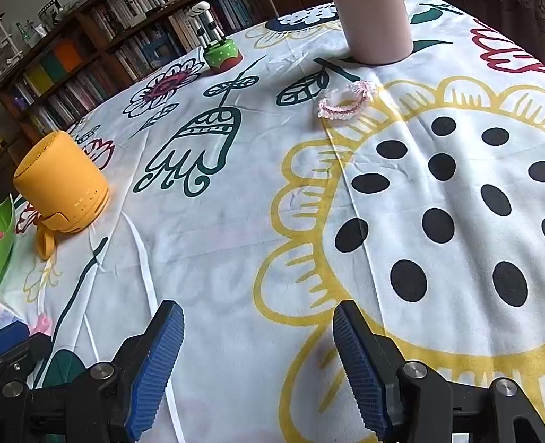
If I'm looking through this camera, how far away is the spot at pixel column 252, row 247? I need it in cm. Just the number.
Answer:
17.8
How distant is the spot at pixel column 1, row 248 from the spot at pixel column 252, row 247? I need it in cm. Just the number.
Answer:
32.6
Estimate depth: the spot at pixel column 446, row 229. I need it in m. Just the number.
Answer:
0.138
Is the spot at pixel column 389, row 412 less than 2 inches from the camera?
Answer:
no
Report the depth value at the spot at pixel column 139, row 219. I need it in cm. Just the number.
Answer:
23.8
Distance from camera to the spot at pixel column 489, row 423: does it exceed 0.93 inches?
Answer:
yes
